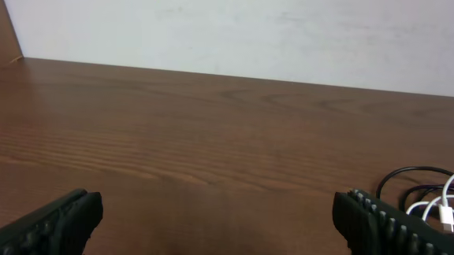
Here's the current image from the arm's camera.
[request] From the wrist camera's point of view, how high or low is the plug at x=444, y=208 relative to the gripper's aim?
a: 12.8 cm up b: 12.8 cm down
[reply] b
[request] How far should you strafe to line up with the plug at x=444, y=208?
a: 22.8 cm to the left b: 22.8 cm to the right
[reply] b
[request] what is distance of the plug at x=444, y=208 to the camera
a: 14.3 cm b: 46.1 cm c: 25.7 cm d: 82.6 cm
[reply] c
